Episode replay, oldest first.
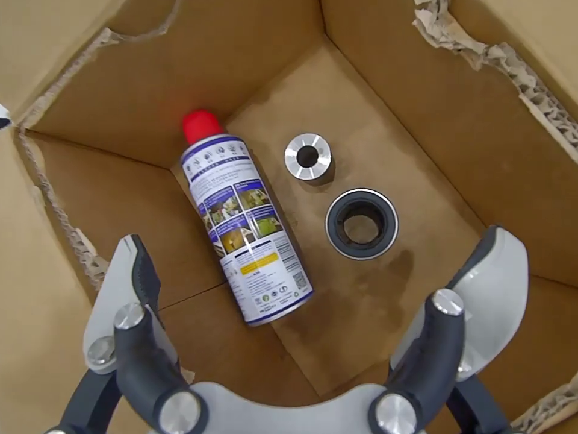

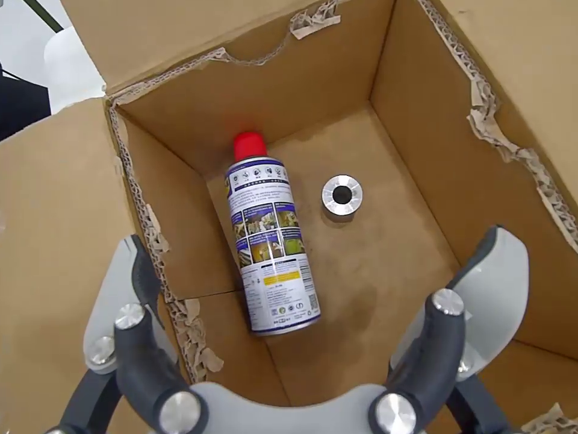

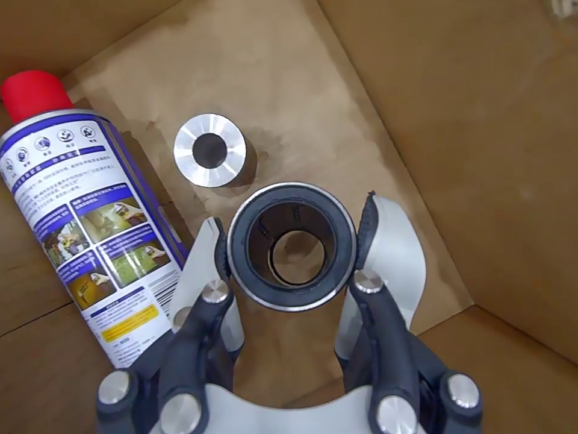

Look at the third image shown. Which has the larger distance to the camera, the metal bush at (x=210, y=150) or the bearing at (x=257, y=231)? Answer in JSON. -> {"estimate": "metal bush"}
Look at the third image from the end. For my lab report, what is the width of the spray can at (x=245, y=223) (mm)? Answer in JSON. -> {"estimate_mm": 59}
